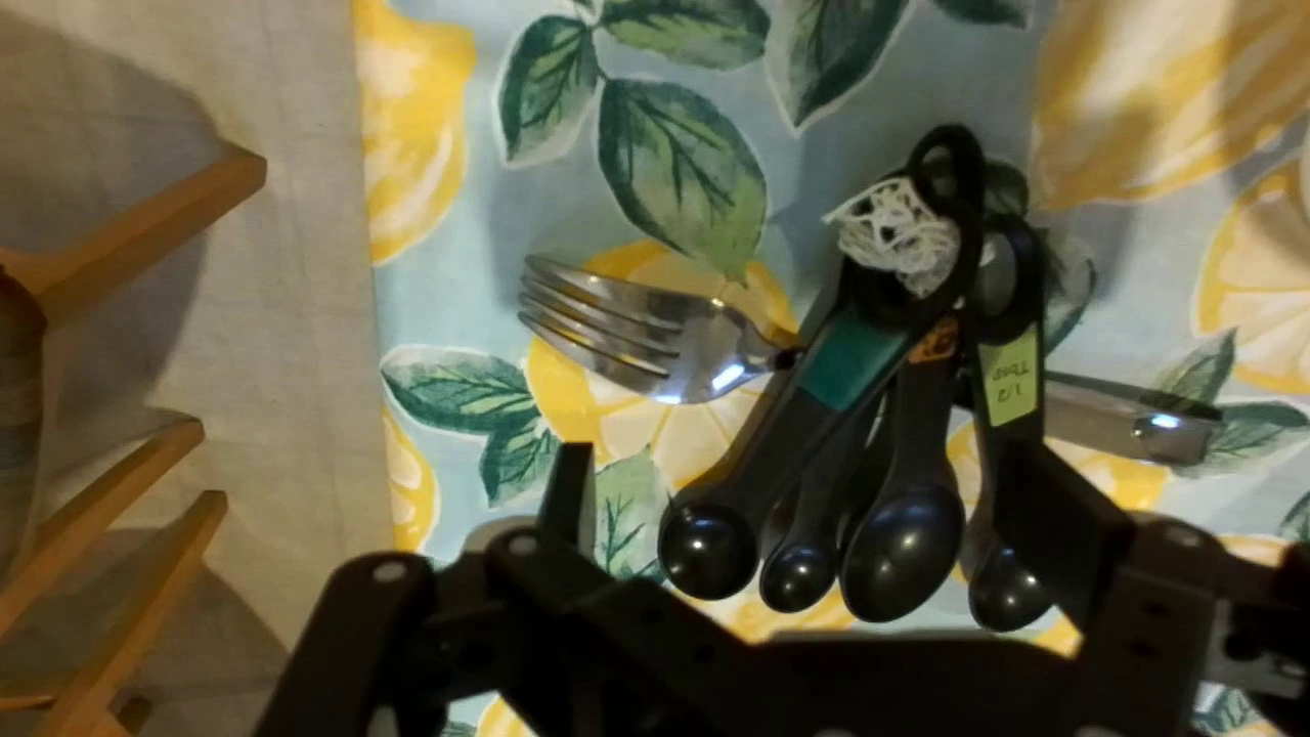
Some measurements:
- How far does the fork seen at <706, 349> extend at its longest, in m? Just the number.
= 0.068
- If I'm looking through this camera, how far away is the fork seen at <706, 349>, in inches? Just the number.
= 7.5
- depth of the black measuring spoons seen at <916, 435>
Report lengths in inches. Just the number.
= 7.9
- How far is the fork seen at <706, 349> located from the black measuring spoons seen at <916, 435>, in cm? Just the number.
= 6.2
